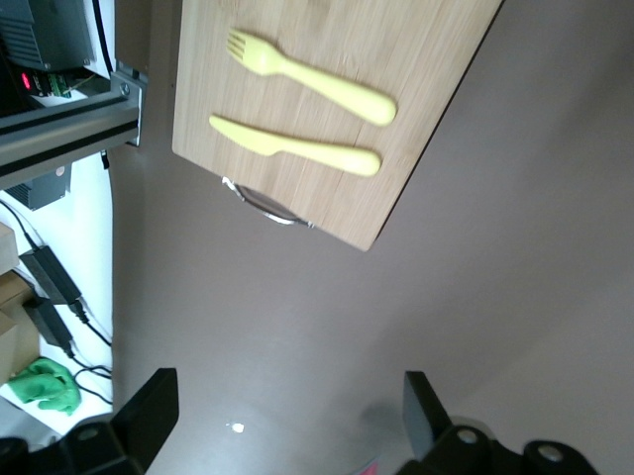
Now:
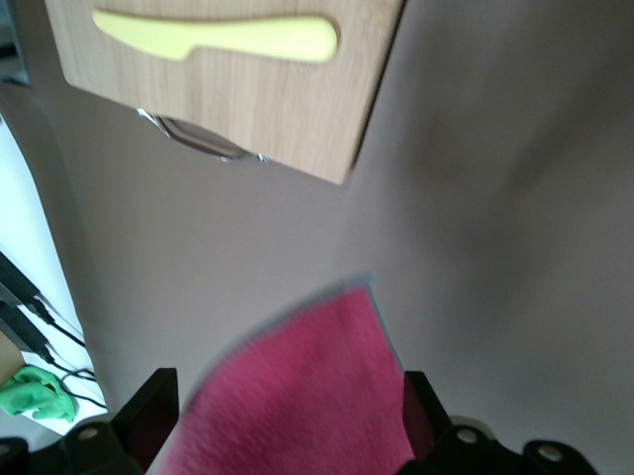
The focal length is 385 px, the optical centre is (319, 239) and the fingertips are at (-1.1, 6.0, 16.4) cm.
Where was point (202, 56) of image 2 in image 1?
[283, 156]
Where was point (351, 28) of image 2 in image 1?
[389, 159]
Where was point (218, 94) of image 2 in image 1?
[288, 180]
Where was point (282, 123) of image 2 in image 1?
[332, 206]
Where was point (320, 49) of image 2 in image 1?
[367, 169]
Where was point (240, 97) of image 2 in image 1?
[304, 185]
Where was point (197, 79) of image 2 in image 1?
[275, 168]
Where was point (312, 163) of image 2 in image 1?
[348, 234]
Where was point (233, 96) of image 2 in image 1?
[299, 183]
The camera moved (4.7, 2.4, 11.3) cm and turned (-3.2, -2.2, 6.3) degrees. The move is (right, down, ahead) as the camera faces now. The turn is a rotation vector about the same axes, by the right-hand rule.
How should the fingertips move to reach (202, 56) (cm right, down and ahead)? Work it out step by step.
Same point in image 1: (283, 156)
Lens distortion: small
With the camera's turn undone = (283, 156) rotated by (3.2, 2.2, -6.3) degrees = (287, 137)
Parallax in x = 287 − 202 = 85 px
Pixels from centre = 287 − 319 = -32 px
Depth = (focal length × move right − pixels from centre × move ahead) / parallax = (385 × 4.7 − (-32) × 11.3) / 85 = (1809.5 − (-361.6)) / 85 = 2171.1 / 85 = 25.5 cm
Right of the camera = (x − centre x) × depth / focal length = (202 − 319) × 25.5 / 385 = -7.7 cm
Down from the camera = (y − centre y) × depth / focal length = (56 − 239) × 25.5 / 385 = -12.1 cm
From the fingertips = (right, down, depth) − fingertips = (-7.7, -12.1, 25.5) − (-1.1, 6.0, 16.4) = (-6.6, -18.1, 9.1) cm
Would closing now pinch that exact spot? no
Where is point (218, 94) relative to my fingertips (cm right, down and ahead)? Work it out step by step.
Same point in image 1: (288, 180)
Lens distortion: small
With the camera's turn undone = (288, 180) rotated by (3.2, 2.2, -6.3) degrees = (295, 161)
Parallax in x = 295 − 218 = 77 px
Pixels from centre = 295 − 319 = -24 px
Depth = (focal length × move right − pixels from centre × move ahead) / parallax = (385 × 4.7 − (-24) × 11.3) / 77 = (1809.5 − (-271.2)) / 77 = 2080.7 / 77 = 27.0 cm
Right of the camera = (x − centre x) × depth / focal length = (218 − 319) × 27.0 / 385 = -7.1 cm
Down from the camera = (y − centre y) × depth / focal length = (94 − 239) × 27.0 / 385 = -10.2 cm
From the fingertips = (right, down, depth) − fingertips = (-7.1, -10.2, 27.0) − (-1.1, 6.0, 16.4) = (-6.0, -16.2, 10.6) cm
Would closing now pinch that exact spot? no
